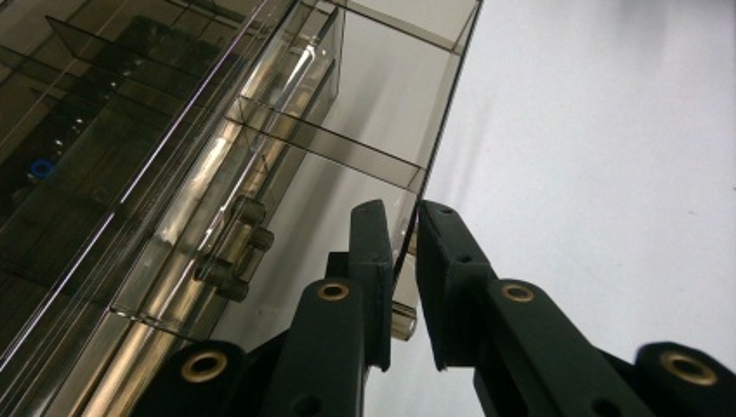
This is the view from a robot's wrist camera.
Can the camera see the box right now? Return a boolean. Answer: true
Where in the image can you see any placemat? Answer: not visible
